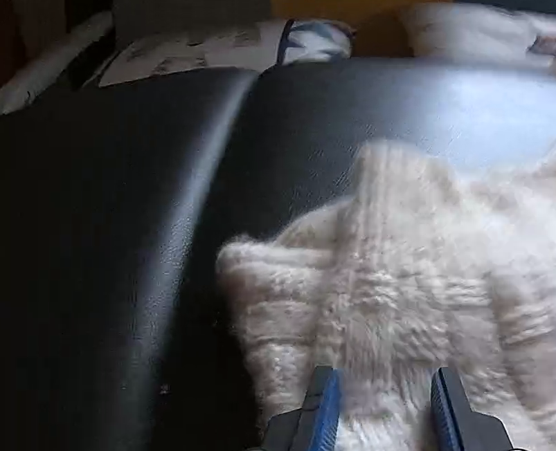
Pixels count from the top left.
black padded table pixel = column 104, row 196
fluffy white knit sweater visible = Yes
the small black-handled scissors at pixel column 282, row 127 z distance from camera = Not found
